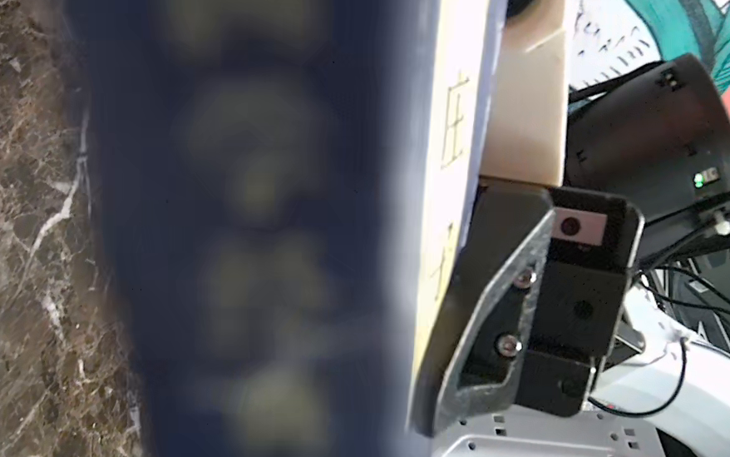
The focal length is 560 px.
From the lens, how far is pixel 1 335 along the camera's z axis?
0.941 feet

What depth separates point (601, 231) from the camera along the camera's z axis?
0.561ft

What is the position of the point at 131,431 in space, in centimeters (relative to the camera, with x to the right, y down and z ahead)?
(-15.8, 12.9, 35.5)

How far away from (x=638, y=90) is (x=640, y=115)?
1.1 cm

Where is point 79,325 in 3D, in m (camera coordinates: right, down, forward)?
(-0.184, 0.058, 0.339)

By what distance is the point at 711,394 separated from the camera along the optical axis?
35.0 cm

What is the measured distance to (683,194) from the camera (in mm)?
217

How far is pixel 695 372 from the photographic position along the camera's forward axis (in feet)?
1.133

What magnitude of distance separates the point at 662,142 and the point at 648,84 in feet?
0.076

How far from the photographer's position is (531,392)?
6.83 inches

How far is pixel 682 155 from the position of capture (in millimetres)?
214

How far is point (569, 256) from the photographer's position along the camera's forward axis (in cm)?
17.4

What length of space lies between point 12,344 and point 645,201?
315 millimetres

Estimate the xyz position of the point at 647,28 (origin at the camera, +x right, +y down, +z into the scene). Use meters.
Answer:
(0.265, -0.174, 0.582)

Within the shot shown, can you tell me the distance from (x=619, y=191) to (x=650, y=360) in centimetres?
15.1

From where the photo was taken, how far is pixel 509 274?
0.452 ft
